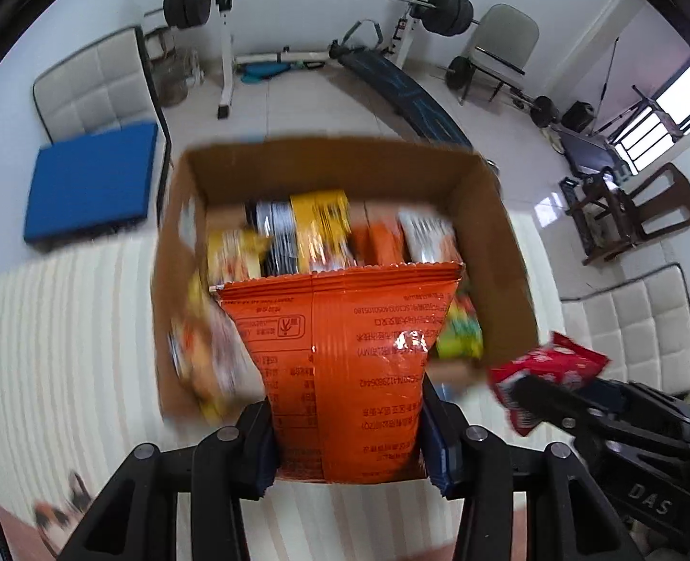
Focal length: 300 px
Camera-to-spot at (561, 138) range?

approx. 173.4 cm

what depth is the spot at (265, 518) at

approx. 24.0 cm

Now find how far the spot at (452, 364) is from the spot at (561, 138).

approx. 254.2 cm

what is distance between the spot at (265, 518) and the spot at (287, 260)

approx. 29.1 cm

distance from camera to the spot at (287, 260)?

approx. 28.9 cm

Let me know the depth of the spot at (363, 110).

approx. 144.5 cm

